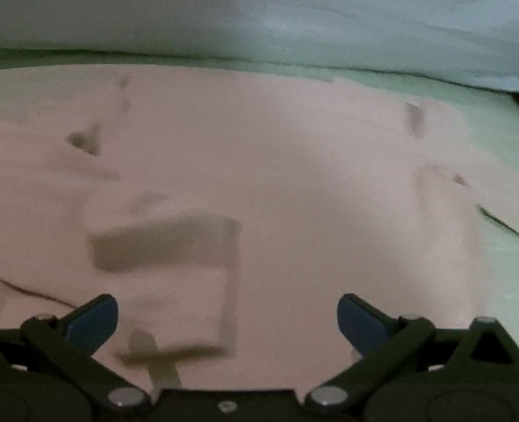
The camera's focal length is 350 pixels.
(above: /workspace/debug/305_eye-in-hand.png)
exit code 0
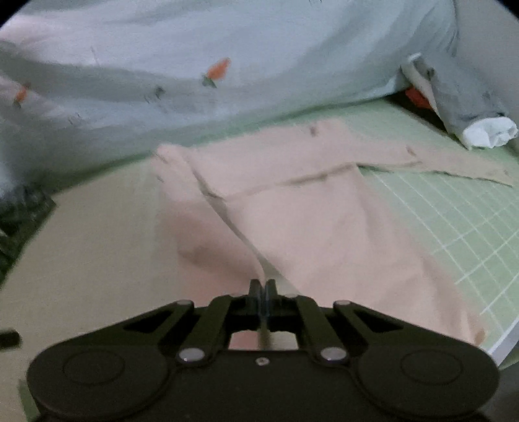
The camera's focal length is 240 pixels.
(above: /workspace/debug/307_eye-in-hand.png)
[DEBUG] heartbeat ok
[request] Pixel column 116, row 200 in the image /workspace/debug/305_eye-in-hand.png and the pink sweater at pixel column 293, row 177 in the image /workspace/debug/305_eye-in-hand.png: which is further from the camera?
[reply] pink sweater at pixel column 293, row 177 in the image /workspace/debug/305_eye-in-hand.png
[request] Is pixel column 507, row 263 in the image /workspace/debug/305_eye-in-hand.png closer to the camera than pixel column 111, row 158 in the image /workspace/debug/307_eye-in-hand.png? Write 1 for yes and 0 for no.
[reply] 1
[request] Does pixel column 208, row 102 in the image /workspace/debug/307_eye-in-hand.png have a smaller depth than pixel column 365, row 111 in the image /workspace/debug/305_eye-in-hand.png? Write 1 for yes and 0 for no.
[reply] 0
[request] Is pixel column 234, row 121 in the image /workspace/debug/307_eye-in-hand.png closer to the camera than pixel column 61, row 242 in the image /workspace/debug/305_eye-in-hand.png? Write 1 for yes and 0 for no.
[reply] 0
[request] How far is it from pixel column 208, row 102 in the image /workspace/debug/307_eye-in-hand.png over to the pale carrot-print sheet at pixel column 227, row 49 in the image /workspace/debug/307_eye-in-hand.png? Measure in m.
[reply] 0.113
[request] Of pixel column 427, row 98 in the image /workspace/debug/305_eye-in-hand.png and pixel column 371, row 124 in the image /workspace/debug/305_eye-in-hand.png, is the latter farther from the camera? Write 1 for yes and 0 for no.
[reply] 0
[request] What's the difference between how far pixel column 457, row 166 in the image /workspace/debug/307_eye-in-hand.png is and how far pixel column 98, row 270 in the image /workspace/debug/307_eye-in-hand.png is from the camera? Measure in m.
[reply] 0.056
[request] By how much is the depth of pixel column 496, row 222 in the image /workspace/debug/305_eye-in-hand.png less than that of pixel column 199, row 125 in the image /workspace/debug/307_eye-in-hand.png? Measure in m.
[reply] 0.201
